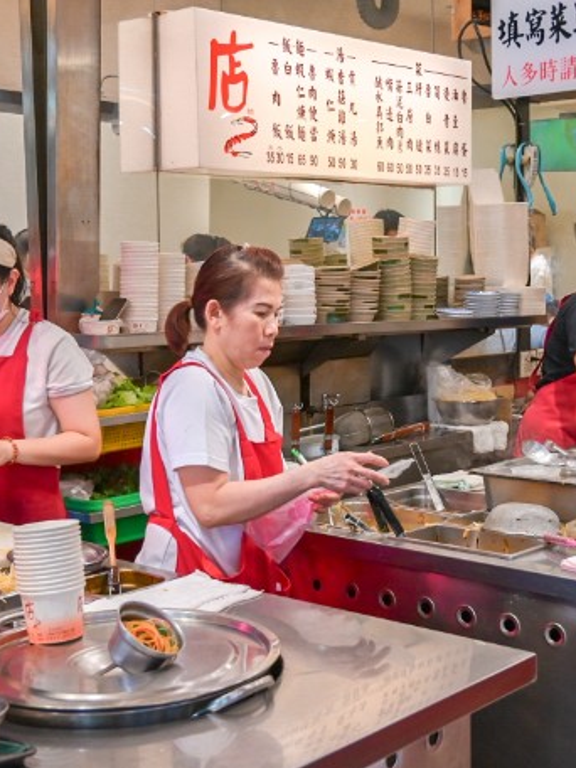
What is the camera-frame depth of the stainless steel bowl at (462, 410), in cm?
582.0
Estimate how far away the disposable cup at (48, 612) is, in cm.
186.2
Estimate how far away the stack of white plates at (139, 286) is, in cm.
436.7
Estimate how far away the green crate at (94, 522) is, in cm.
422.7
